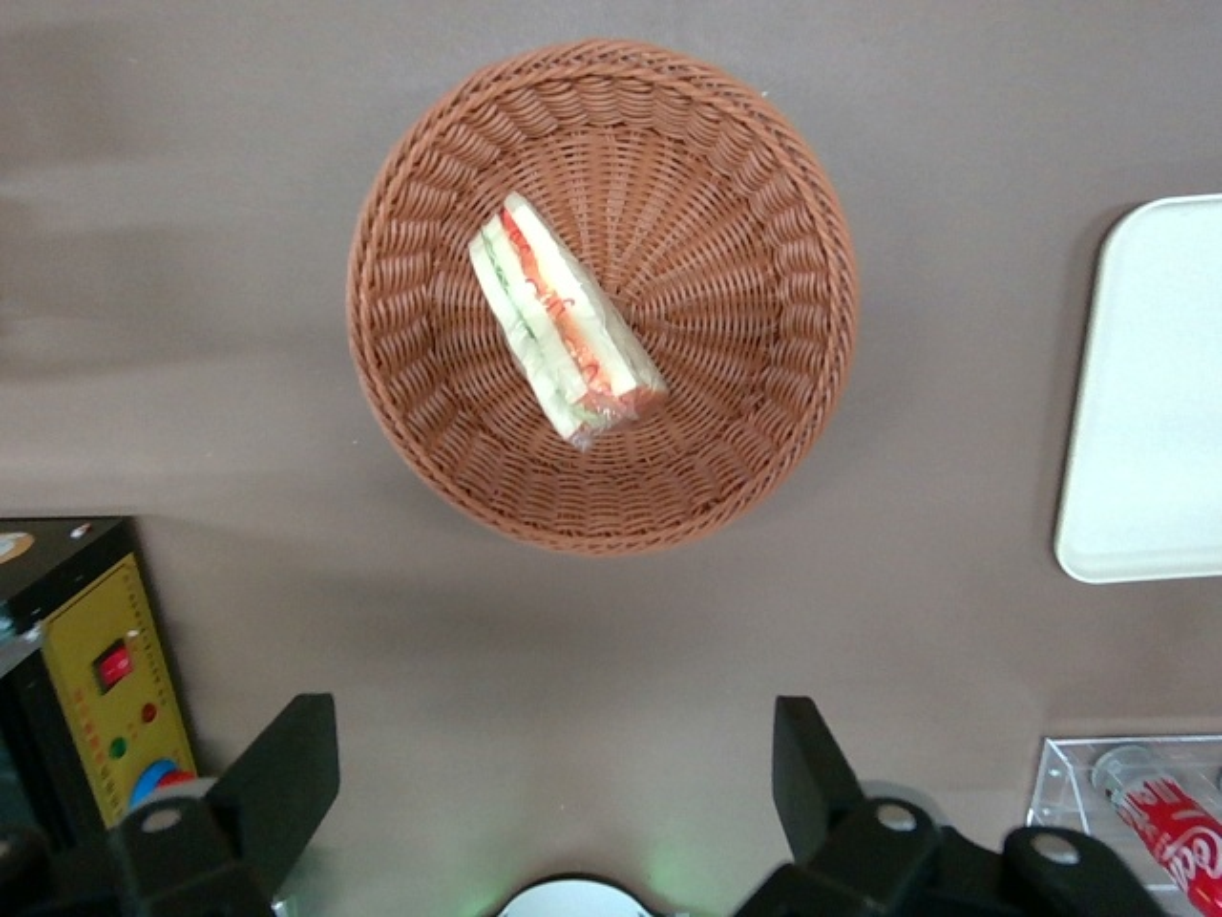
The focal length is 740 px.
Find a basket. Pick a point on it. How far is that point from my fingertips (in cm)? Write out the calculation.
Where the fingertips would meet: pixel (561, 706), depth ≈ 16.3 cm
Basket: pixel (764, 230), depth ≈ 44.5 cm
Ahead = object depth - fingertip depth = 44.5 - 16.3 = 28.2 cm
Right of the fingertips ≈ 10.1 cm
Down from the fingertips ≈ -19.6 cm
Straight-line distance = sqrt(ahead^2 + right^2 + down^2) = sqrt(28.2^2 + 10.1^2 + (-19.6)^2) = 35.8 cm
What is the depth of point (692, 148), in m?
0.429
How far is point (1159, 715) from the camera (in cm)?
59.6
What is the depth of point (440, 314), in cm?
46.6
